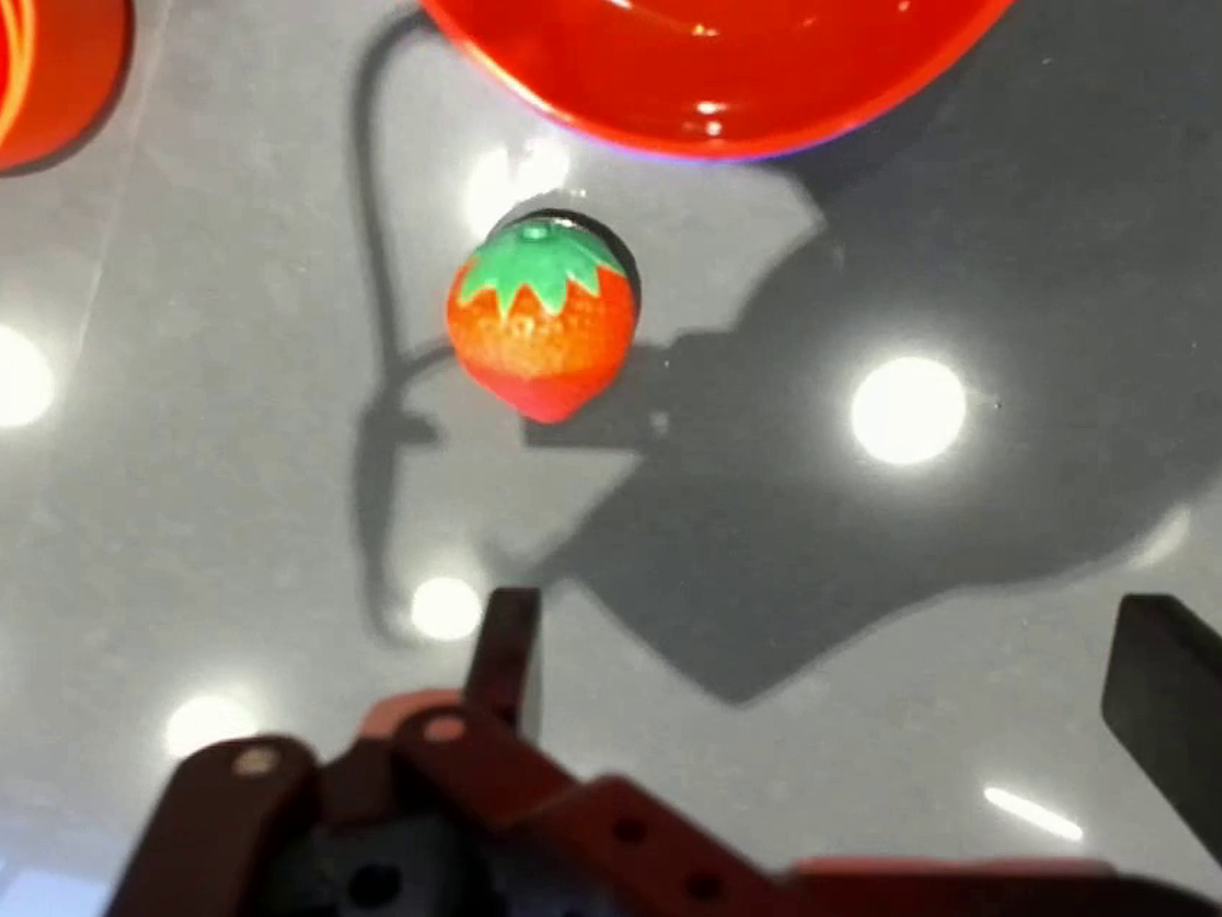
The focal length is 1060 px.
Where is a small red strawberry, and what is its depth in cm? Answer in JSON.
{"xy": [541, 298], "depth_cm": 21.8}
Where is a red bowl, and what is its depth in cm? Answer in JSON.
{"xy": [683, 77], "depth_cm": 24.2}
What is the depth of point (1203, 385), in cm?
28.6
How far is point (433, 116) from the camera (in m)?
0.267
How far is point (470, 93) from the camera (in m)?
0.264
